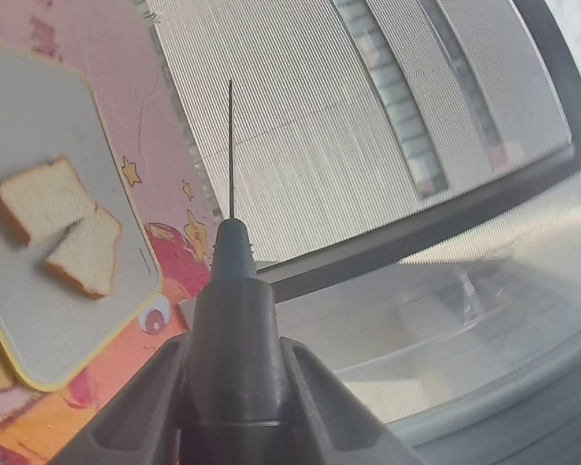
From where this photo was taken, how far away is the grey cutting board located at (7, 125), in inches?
5.6
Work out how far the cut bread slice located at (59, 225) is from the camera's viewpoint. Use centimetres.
16.8
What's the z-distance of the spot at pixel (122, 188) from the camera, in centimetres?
27.6
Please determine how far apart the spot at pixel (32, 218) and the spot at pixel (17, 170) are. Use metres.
0.039
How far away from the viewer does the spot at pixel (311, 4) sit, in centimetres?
88.1
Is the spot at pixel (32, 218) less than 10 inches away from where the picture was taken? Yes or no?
Yes
